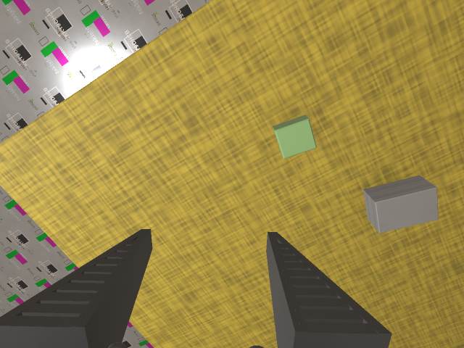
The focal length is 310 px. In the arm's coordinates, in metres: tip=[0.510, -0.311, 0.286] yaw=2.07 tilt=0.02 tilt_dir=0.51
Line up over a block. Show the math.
Block: at (295, 136)
Going straight down, the gripper lands at: (224, 122)
Offset right in the image ~ 0.085 m
Offset up in the image ~ -0.010 m
Image right, in the arm's axes = (cos(yaw), sin(yaw)) = (cos(2.07), sin(2.07)) = (-0.479, 0.878)
Image up, in the arm's axes = (-sin(yaw), cos(yaw)) = (-0.878, -0.479)
Move = offset right * image right + offset up * image up = 0.085 * (-0.479, 0.878) + (-0.010) * (-0.878, -0.479) = (-0.032, 0.079) m
Target = tip + move = (0.510, -0.311) + (-0.032, 0.079) = (0.478, -0.232) m
Distance to move = sqrt((-0.032)**2 + 0.079**2) = 0.085 m
Lined up already (within 0.02 m)? 0.085 >= 0.02, so no
